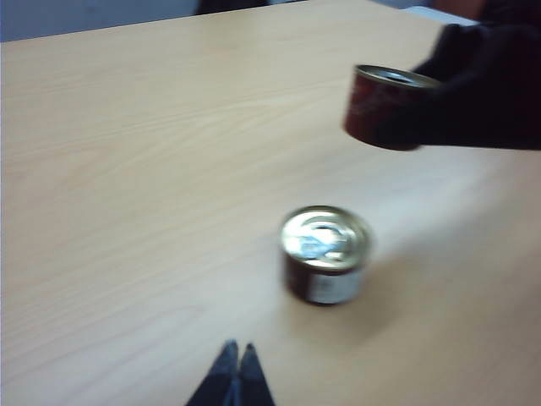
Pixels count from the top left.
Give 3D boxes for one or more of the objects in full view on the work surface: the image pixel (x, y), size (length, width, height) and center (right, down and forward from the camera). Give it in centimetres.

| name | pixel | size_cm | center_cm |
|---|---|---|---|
| small tin can | [326, 249] | [5.3, 5.3, 3.8] | [3.3, 3.6, 24.6] |

